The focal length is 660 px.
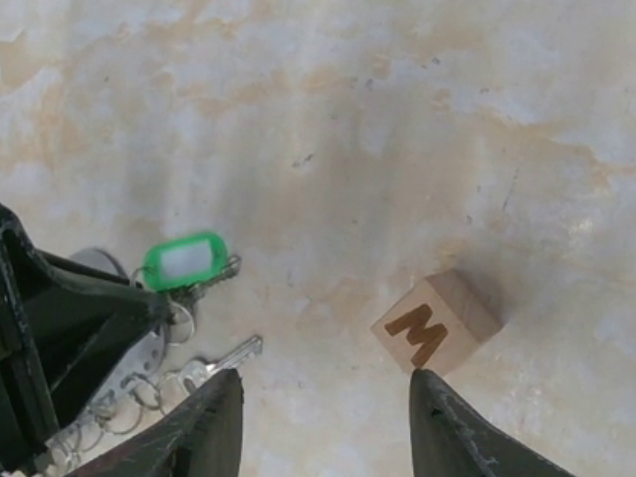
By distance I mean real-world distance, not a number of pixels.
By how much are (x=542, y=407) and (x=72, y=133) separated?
26.3 cm

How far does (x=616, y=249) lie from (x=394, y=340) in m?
0.083

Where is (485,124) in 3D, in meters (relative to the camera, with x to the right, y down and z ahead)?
(0.062, -0.041, 0.243)

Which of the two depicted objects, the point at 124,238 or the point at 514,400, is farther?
the point at 124,238

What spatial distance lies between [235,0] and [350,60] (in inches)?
2.47

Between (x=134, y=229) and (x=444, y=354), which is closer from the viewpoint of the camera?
(x=444, y=354)

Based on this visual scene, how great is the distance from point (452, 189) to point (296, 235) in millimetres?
71

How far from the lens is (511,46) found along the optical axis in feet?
0.777

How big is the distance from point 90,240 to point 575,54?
0.806 ft

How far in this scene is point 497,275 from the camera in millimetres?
243

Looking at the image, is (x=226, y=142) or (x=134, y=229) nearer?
(x=226, y=142)

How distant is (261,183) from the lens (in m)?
0.292

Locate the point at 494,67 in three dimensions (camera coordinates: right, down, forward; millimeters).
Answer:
(64, -61, 240)

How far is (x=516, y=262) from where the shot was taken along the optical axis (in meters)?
0.239

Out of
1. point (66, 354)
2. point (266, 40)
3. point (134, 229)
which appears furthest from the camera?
point (134, 229)

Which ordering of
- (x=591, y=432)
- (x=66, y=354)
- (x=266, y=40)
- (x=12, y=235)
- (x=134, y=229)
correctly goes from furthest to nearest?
(x=134, y=229) > (x=266, y=40) > (x=66, y=354) > (x=591, y=432) > (x=12, y=235)

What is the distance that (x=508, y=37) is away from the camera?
0.779 feet

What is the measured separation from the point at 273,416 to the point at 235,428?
170 mm

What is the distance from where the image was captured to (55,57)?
1.151 ft

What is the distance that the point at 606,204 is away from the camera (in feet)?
0.732

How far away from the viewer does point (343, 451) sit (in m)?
0.278

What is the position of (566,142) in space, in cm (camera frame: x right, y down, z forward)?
(8.7, -3.3, 22.9)

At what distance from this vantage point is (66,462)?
1.166 ft
